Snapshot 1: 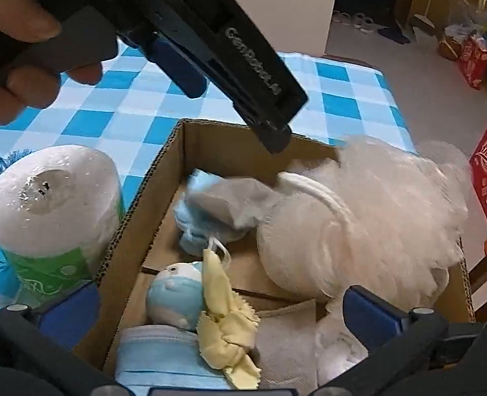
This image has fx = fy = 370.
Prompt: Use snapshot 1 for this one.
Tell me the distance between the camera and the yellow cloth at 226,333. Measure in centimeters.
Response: The distance between the lens and the yellow cloth at 226,333 is 21.5 cm.

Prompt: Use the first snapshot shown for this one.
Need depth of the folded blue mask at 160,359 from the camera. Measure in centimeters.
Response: The image puts the folded blue mask at 160,359 at a depth of 21.0 cm.

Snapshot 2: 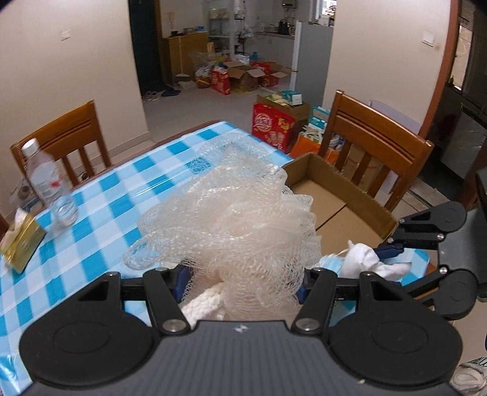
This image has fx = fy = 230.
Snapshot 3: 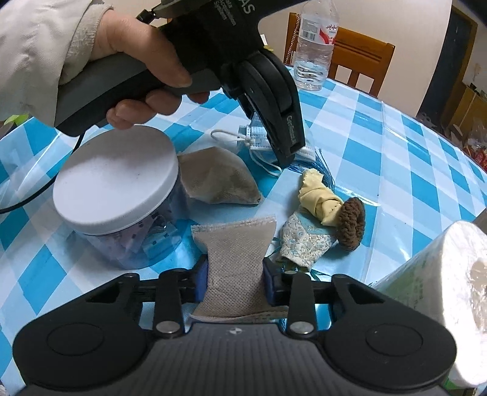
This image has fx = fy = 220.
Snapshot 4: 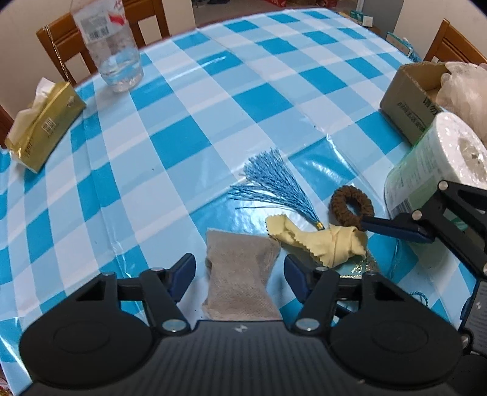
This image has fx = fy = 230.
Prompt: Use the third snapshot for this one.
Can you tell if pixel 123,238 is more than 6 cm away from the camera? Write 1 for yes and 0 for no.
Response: 1

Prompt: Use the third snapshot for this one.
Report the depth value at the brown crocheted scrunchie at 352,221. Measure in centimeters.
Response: From where the picture was taken, the brown crocheted scrunchie at 352,221 is about 16.0 cm away.

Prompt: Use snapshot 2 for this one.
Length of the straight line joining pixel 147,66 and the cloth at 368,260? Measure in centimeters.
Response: Between pixel 147,66 and the cloth at 368,260, the distance is 417.5 cm.

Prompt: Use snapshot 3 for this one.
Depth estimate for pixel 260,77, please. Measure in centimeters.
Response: The camera depth at pixel 260,77 is 10.4 cm.

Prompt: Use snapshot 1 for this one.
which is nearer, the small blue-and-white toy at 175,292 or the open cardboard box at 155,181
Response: Of the small blue-and-white toy at 175,292 and the open cardboard box at 155,181, the camera is closer to the small blue-and-white toy.

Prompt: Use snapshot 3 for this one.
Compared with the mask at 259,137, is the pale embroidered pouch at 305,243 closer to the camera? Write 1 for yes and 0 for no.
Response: 1

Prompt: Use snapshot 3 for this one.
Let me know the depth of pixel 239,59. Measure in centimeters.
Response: Pixel 239,59 appears at a camera distance of 10.4 cm.

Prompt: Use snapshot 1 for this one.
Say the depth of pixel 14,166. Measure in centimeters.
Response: Along the camera's viewing axis, pixel 14,166 is 24.7 cm out.

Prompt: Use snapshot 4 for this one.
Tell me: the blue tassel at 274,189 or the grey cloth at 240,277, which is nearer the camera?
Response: Between the grey cloth at 240,277 and the blue tassel at 274,189, the nearer to the camera turns out to be the grey cloth.

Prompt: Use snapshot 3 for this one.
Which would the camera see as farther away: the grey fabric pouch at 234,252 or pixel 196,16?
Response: Of the grey fabric pouch at 234,252 and pixel 196,16, the camera is farther from the grey fabric pouch at 234,252.

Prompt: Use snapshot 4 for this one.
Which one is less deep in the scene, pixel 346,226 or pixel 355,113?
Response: Of pixel 346,226 and pixel 355,113, the camera is closer to pixel 346,226.

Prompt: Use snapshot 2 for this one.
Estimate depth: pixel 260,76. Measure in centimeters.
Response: The range from the camera to pixel 260,76 is 300.5 cm.

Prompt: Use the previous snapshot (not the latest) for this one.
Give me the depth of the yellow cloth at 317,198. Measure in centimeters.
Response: The yellow cloth at 317,198 sits 18.4 cm from the camera.

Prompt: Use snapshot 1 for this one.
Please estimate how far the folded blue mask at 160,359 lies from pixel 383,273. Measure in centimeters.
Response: Between the folded blue mask at 160,359 and pixel 383,273, the distance is 14.3 cm.

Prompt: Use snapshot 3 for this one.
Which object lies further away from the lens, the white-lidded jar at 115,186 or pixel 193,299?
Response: Of the two, the white-lidded jar at 115,186 and pixel 193,299, the farther is the white-lidded jar at 115,186.

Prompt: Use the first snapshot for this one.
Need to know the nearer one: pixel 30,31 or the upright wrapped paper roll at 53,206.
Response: Looking at pixel 30,31 and the upright wrapped paper roll at 53,206, the camera sits closer to pixel 30,31.

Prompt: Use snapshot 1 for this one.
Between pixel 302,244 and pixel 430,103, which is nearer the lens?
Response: Weighing pixel 430,103 against pixel 302,244 for camera distance, the nearer is pixel 302,244.

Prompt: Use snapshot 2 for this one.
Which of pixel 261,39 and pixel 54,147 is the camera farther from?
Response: Of pixel 261,39 and pixel 54,147, the one farther from the camera is pixel 261,39.

